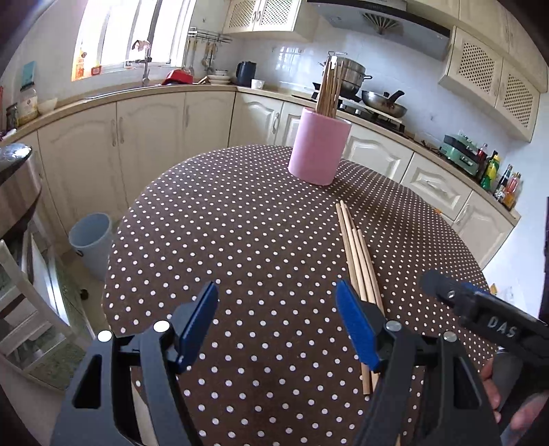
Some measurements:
### Say the depth of the point at 270,137. I need it in meters. A rough figure will do. Leave out the unit.
1.35

### What distance separates the point at 229,231 from the camera? I need it in meters. A rough figure will do. Leave out the unit.
0.21

### What is the depth value of the point at 307,407? I need it in meters. A rough figure will do. Leave out the unit.
0.10

